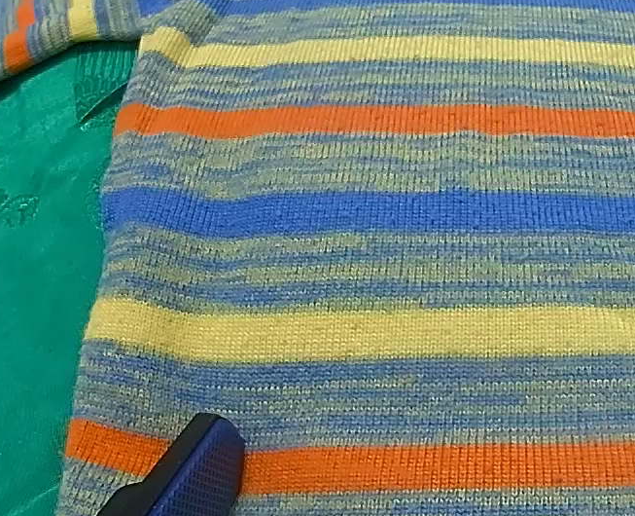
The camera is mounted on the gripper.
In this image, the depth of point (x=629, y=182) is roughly 112 mm.
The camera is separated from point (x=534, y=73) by 136 mm.
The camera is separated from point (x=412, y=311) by 110 mm.
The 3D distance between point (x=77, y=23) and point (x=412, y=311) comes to 171 mm.
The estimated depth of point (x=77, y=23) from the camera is 200 mm.
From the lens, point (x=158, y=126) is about 155 mm away.
